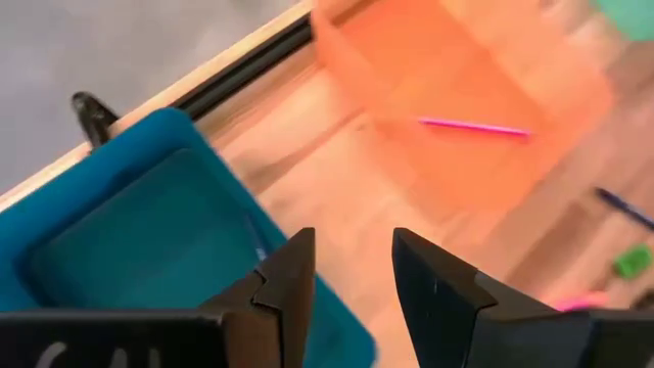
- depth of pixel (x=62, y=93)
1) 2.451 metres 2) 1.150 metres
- 2
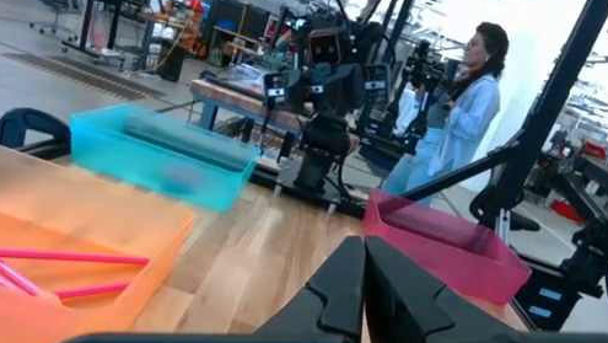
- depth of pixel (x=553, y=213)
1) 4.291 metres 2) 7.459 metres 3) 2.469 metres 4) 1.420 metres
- 1
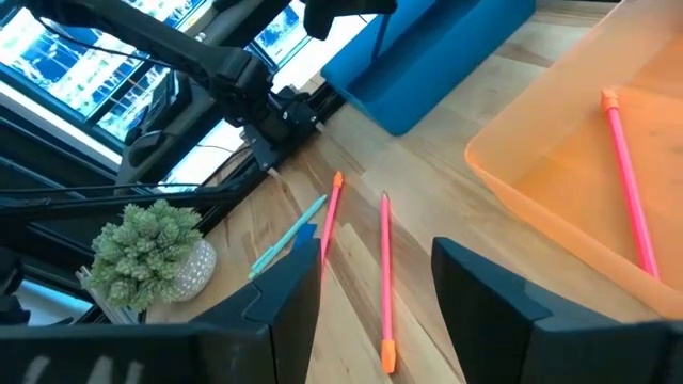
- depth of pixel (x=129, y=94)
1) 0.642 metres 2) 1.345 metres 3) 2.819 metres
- 3
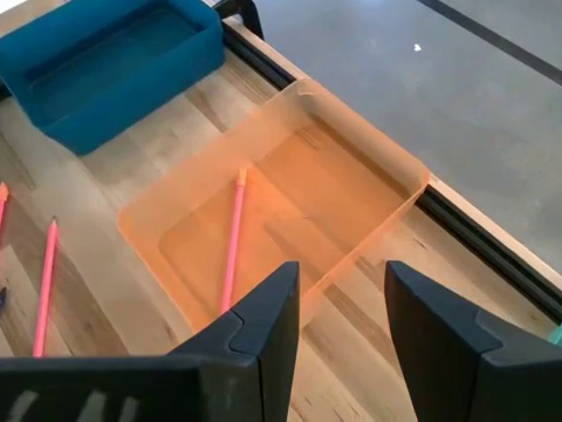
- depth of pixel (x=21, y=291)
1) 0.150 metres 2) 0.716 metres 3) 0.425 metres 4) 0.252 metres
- 3
